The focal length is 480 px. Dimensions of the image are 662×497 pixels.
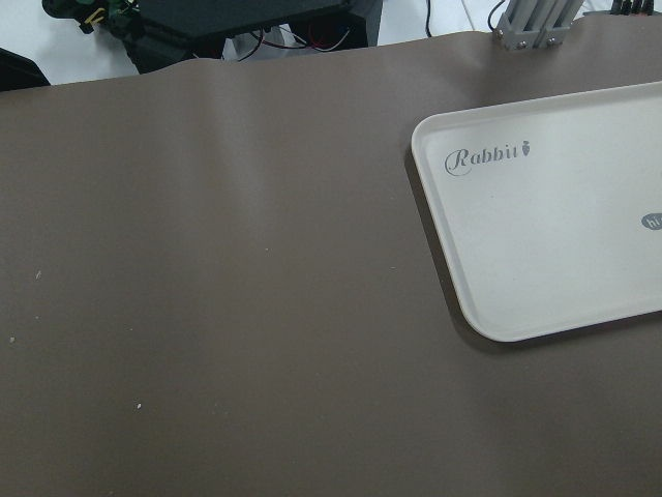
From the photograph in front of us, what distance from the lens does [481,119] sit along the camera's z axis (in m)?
0.469

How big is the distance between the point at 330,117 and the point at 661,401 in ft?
1.215

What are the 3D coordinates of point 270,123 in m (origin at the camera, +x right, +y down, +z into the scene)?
(-0.059, -0.123, 0.464)

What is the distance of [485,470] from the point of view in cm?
35.2

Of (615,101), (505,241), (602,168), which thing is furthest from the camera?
(615,101)

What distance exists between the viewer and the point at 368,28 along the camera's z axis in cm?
53.5

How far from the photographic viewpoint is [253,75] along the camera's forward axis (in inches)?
19.11

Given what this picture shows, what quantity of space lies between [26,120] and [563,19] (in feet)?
1.751

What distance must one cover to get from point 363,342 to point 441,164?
0.184 metres

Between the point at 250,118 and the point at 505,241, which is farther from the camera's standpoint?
the point at 250,118

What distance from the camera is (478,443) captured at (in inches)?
14.13

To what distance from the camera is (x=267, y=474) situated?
1.139 ft

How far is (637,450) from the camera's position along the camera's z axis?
36.0 cm

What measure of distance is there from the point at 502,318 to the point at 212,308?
23.7cm

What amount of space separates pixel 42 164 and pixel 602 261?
1.666ft

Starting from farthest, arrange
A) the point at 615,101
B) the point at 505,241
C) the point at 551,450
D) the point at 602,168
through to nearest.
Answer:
the point at 615,101, the point at 602,168, the point at 505,241, the point at 551,450

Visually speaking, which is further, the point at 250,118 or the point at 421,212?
the point at 250,118

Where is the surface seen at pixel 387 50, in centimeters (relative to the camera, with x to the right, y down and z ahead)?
(5.8, -21.0, 50.3)

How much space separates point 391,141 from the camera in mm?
460

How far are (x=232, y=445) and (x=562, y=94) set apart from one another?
1.477 ft

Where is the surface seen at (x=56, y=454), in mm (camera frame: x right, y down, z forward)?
(-200, 147, 348)

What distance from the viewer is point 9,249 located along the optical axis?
408 mm
